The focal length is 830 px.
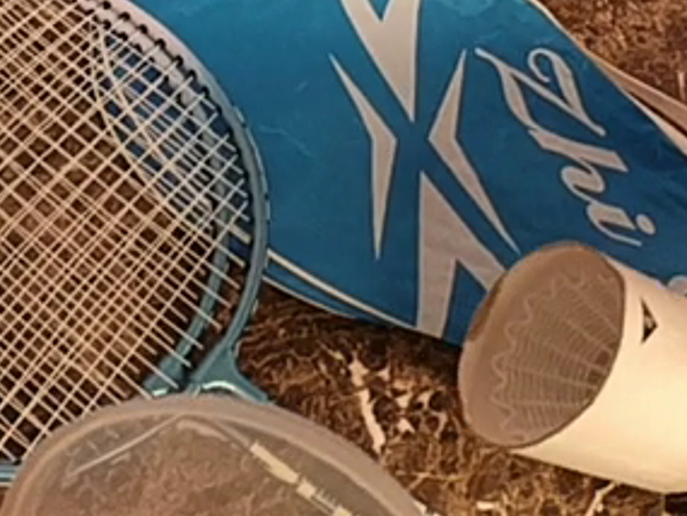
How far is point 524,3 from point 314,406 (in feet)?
0.802

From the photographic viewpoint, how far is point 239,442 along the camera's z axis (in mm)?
106

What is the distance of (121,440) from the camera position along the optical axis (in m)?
0.108

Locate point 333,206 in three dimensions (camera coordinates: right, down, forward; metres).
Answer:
(-0.004, -0.022, 0.351)

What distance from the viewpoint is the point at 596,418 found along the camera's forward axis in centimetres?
20.9

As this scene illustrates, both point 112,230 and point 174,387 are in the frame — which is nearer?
point 174,387

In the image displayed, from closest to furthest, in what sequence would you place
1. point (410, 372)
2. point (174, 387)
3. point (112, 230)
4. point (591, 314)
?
point (591, 314)
point (174, 387)
point (112, 230)
point (410, 372)

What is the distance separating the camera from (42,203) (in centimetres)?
31.7

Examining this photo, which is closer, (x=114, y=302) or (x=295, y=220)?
(x=114, y=302)

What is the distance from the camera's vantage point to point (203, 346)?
0.307m

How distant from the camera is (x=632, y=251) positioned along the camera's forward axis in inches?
15.20

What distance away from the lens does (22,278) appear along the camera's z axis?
0.997 ft

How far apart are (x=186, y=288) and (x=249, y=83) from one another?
9.9 cm

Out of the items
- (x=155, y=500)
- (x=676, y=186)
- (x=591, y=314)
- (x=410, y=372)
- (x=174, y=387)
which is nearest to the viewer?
(x=155, y=500)

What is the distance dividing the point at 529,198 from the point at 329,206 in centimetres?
10.0

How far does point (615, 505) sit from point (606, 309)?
18.3cm

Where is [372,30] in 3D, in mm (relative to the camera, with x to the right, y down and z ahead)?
(13, -112, 396)

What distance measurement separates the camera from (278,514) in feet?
0.351

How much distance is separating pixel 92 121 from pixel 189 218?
0.060 meters

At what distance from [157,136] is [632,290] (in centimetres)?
20.5

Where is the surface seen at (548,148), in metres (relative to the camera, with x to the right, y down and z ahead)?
(0.102, -0.054, 0.401)

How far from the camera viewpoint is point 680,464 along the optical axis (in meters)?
0.225
